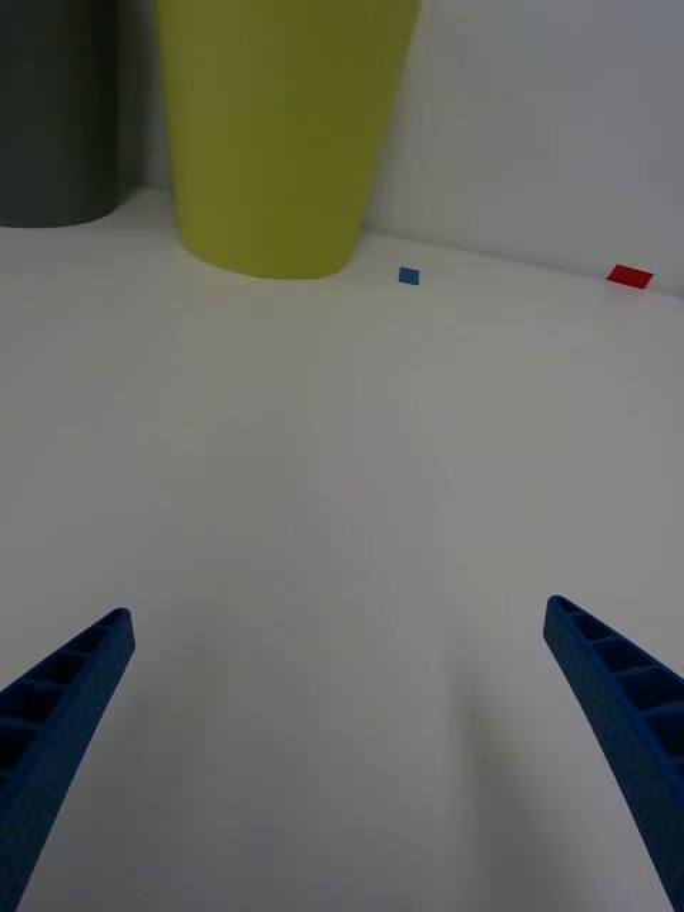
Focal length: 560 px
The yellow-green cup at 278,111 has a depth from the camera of 37.4 centimeters.
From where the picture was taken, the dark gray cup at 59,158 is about 43.5 centimeters away.
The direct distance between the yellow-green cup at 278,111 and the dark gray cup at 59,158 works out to 18.9 centimeters.
